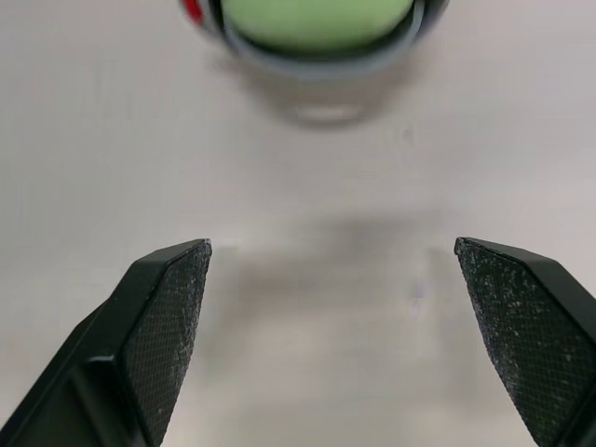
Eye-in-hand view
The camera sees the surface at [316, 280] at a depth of 11.9 centimeters.
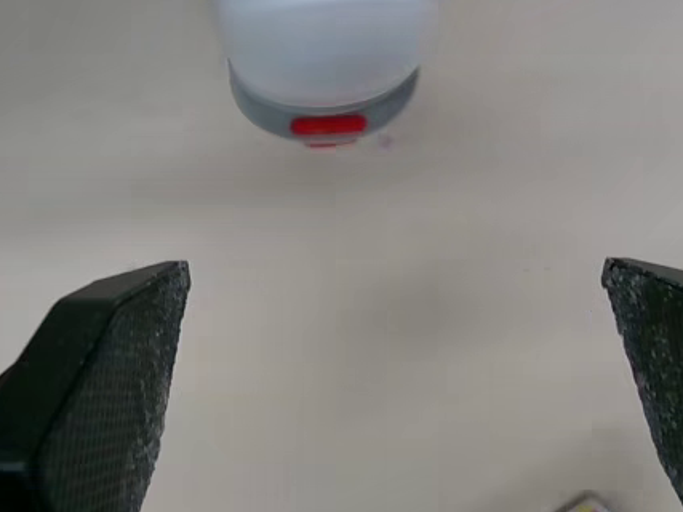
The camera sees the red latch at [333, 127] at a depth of 12.5 centimeters.
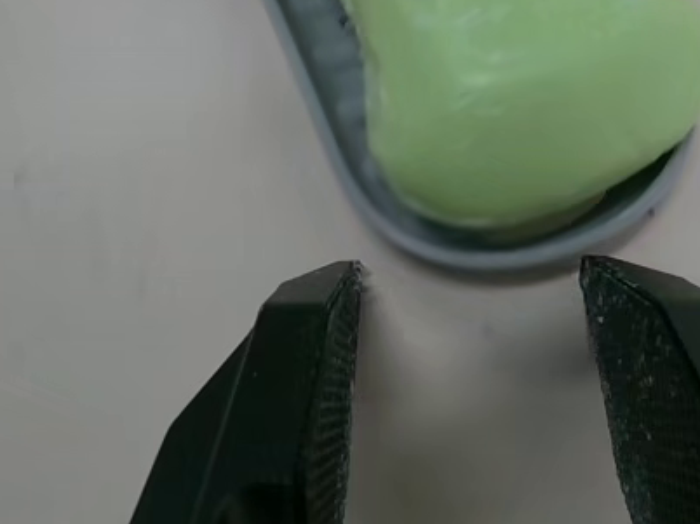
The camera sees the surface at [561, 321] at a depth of 10.2 centimeters.
